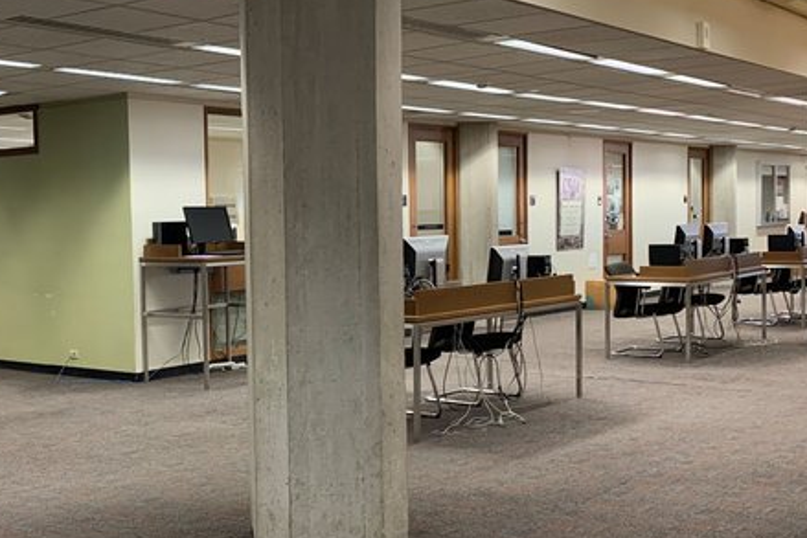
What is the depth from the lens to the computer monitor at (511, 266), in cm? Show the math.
Opposite edges: (487, 265), (528, 264)
Physical span across the line of sight ≈ 34.2 cm
Span in pixels = √((528 − 487)² + (265 − 264)²) = 41 px
Focal length ≈ 1080 px
Distance from the camera = focal length × physical span / span in pixels = 1080 × 34.2 / 41 = 900.9 cm
